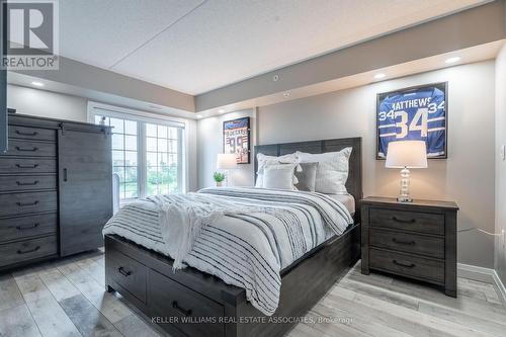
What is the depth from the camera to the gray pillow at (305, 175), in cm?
283.8
